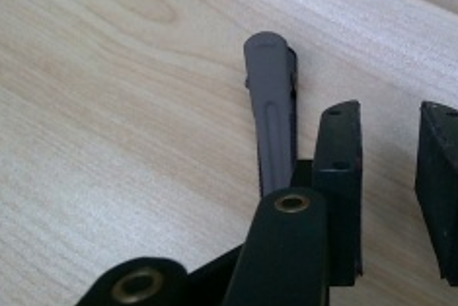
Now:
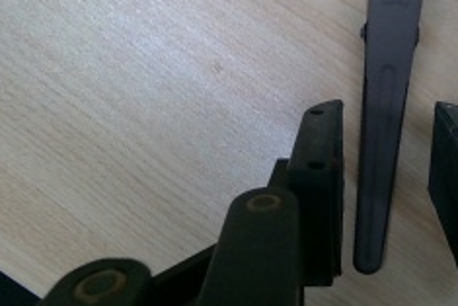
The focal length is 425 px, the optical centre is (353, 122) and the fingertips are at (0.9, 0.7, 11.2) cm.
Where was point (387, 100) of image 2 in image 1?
[276, 135]
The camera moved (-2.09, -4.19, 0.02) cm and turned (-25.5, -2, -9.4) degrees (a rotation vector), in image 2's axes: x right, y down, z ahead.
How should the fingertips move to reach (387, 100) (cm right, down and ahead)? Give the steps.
Match in image 1: (276, 135)
Lens distortion: small
With the camera's turn undone = (276, 135) rotated by (25.5, 2, 9.4) degrees = (300, -77)
Parallax in y = -77 - 100 = -177 px
Pixels from centre = -77 - 122 = -199 px
Depth = (focal length × move down - pixels from centre × move ahead) / parallax = (425 × (-4.19) - (-199) × 0.02) / (-177) = (-1780.75 - (-3.98)) / (-177) = -1776.77 / (-177) = 10.0 cm
Right of the camera = (x - centre x) × depth / focal length = (387 - 353) × 10.0 / 425 = 0.8 cm
Down from the camera = (y - centre y) × depth / focal length = (100 - 122) × 10.0 / 425 = -0.5 cm
From the fingertips = (right, down, depth) - fingertips = (0.8, -0.5, 10.0) - (0.9, 0.7, 11.2) = (-0.1, -1.2, -1.2) cm
Would the fingertips close on that exact spot? maybe
